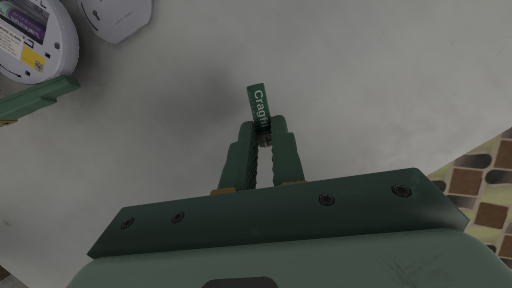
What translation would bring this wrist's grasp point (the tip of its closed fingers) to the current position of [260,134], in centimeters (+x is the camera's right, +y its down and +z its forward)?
(-0.3, 0.5, -0.5)

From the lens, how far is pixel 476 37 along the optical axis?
6.78 inches

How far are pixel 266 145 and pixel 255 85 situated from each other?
1.82 inches

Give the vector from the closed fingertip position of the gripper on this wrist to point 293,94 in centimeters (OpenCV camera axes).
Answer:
(3.4, -4.2, 5.2)

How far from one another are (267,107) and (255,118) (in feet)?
0.04

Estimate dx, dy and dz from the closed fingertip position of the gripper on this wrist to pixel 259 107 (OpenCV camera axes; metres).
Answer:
(-0.004, -0.015, -0.011)

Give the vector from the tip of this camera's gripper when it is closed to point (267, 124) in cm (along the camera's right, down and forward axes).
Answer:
(0.2, -0.3, -0.8)

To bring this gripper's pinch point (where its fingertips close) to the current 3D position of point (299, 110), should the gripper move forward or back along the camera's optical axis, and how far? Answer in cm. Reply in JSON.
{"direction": "forward", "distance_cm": 5.6}

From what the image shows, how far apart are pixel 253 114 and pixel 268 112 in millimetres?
12

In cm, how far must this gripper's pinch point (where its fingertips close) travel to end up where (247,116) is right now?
7.0

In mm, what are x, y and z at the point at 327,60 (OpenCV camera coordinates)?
(73, -86, 192)

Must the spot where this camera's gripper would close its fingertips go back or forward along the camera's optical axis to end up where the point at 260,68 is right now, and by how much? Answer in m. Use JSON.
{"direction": "forward", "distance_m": 0.049}

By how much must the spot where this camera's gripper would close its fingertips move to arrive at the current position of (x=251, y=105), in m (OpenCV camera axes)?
(-0.010, -0.017, -0.009)

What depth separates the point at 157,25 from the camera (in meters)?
0.20

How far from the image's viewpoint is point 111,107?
234 millimetres

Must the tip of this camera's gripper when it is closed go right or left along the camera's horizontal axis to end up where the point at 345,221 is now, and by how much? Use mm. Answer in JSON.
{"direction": "right", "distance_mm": 17}

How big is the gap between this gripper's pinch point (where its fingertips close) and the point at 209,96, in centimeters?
9.8

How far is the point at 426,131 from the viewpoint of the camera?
19.8 cm

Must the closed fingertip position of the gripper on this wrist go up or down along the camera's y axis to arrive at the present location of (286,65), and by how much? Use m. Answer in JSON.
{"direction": "up", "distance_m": 0.071}

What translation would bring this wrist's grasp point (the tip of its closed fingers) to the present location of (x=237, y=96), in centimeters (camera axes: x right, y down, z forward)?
(-2.8, -4.2, 6.0)
